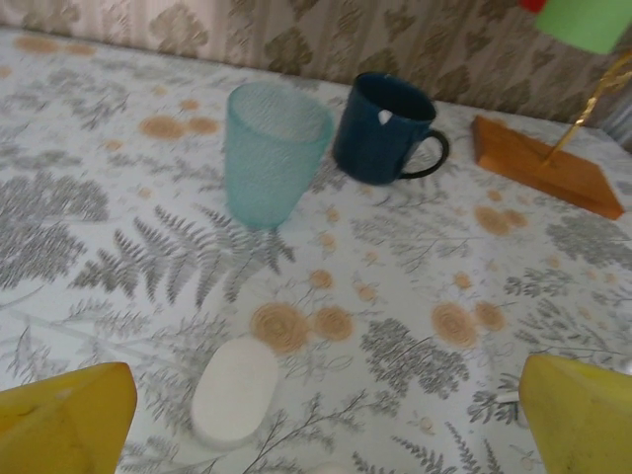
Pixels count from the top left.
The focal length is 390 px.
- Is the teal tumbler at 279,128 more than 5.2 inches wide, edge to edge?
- No.
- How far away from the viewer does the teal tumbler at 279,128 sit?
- 30.7 centimeters.
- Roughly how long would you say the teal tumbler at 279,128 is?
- 11.2 centimeters.
